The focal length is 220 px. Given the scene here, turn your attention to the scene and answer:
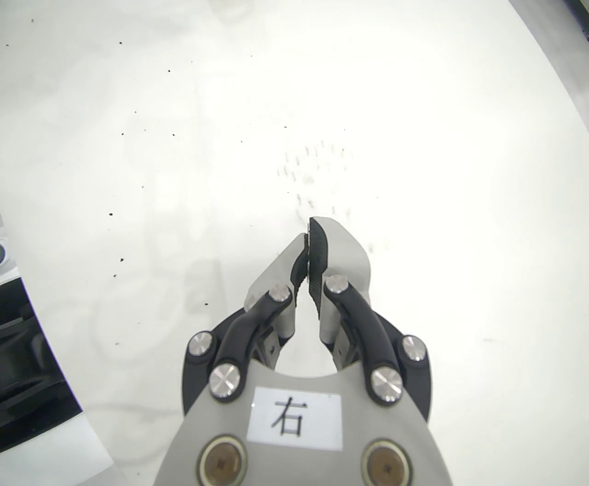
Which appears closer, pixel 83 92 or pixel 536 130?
pixel 83 92

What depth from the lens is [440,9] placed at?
0.715ft

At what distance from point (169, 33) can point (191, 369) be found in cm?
25.4

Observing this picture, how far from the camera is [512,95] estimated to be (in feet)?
0.714

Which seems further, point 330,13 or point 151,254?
point 330,13

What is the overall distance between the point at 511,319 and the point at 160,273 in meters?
0.294

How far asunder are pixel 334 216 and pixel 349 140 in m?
0.066

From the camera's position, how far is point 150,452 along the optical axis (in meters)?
0.141

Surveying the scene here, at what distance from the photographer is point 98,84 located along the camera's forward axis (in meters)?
0.161

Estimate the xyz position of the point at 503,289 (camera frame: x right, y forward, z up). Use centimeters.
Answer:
(17.8, 18.7, -5.1)

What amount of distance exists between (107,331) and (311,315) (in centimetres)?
15.0

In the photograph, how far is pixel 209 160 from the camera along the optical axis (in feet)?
0.545

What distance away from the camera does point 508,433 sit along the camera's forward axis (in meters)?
0.173

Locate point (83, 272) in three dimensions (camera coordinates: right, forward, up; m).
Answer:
(-0.161, 0.148, -0.030)

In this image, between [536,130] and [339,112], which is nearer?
[339,112]

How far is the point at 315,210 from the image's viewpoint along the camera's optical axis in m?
0.170

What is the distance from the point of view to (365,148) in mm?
183
